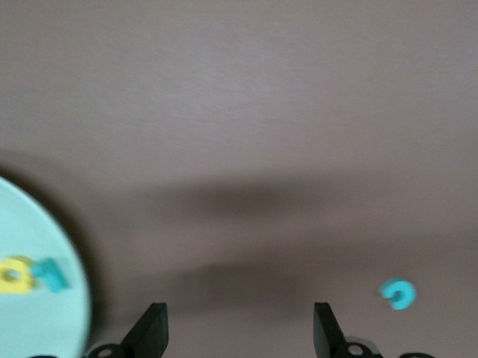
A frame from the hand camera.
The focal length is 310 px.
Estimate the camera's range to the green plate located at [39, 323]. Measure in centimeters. Approximately 22.2 centimetres
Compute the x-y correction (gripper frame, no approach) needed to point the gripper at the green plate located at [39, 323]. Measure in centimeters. 14.8 centimetres left and 3.4 centimetres down
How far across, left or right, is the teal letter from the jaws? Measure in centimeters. 13.3 centimetres left
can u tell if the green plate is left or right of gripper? Left
